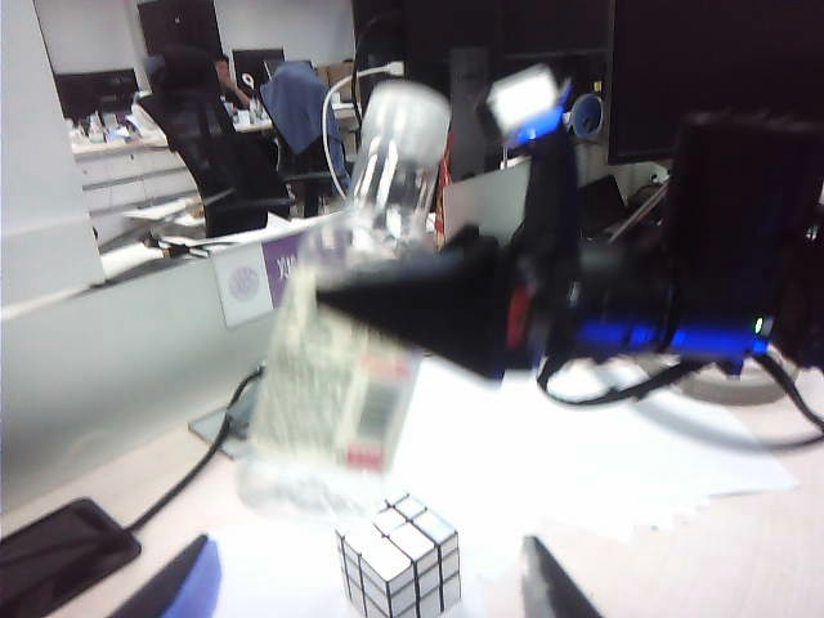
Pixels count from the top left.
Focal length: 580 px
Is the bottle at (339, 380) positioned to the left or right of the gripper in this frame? left
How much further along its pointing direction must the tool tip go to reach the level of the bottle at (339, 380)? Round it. about 0.14 meters
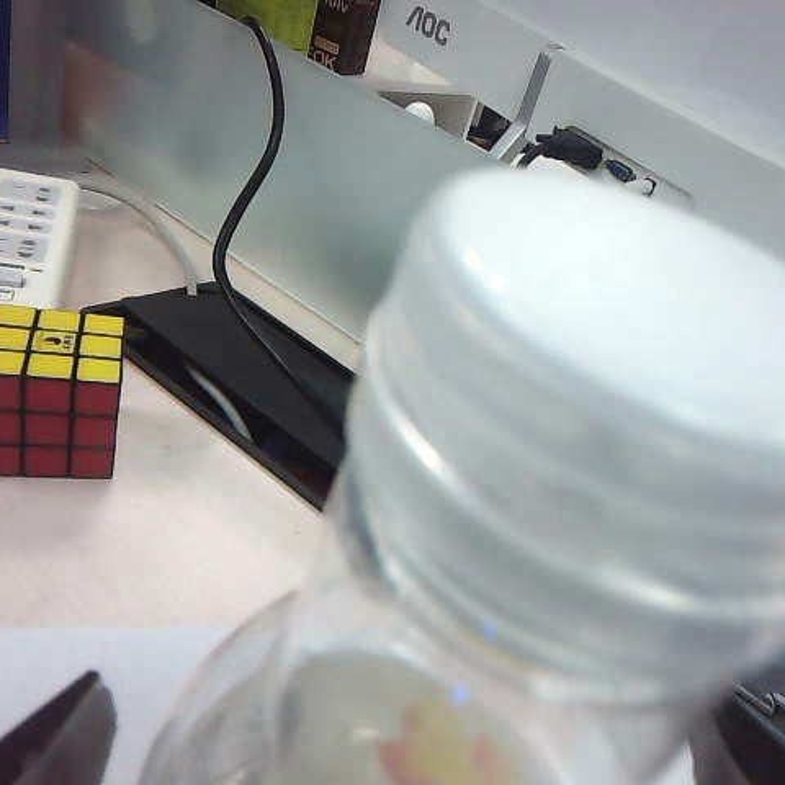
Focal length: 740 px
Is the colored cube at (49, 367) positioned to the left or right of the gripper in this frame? left
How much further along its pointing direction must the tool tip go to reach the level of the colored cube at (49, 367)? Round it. about 0.22 meters
